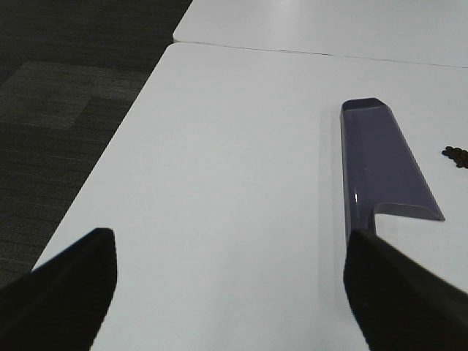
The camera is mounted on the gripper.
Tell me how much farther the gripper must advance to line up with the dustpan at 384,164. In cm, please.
33.6 cm.

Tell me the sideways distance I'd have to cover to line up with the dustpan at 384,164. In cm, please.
Right by 20.3 cm.

